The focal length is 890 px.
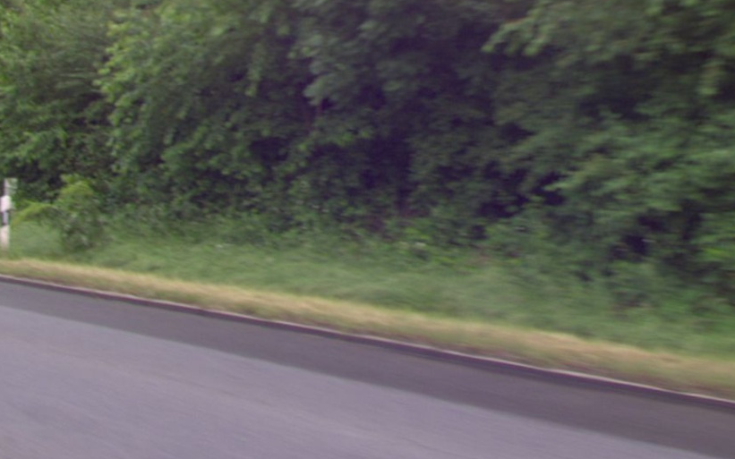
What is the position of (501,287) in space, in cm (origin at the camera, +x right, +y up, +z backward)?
(151, -63, -1021)

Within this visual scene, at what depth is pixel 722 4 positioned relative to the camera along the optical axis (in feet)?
29.6

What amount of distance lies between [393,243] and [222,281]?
10.1 ft

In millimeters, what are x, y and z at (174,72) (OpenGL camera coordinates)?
(-3558, 2787, -16136)

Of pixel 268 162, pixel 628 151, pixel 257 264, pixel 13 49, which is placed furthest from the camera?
pixel 13 49

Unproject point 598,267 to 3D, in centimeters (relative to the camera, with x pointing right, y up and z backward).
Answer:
(272, -42, -1073)

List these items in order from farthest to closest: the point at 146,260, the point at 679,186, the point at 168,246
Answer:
the point at 168,246
the point at 146,260
the point at 679,186

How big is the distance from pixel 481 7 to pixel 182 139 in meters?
7.34

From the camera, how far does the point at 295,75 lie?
599 inches

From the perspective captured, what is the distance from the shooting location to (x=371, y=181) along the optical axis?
15.8 metres

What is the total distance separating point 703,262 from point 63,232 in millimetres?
10529

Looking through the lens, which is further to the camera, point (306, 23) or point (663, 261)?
point (306, 23)

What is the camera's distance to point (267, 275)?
37.6 feet

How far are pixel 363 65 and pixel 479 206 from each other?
2634 mm

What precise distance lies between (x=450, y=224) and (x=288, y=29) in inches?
183

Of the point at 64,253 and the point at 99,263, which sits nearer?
the point at 99,263

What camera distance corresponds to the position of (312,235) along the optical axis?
14.8 metres

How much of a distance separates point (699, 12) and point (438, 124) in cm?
482

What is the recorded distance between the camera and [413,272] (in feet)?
39.7

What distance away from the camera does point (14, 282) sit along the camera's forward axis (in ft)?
39.5

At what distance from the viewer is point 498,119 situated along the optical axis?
13.9 metres

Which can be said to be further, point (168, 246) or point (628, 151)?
point (168, 246)

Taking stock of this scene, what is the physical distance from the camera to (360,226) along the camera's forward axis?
48.8ft
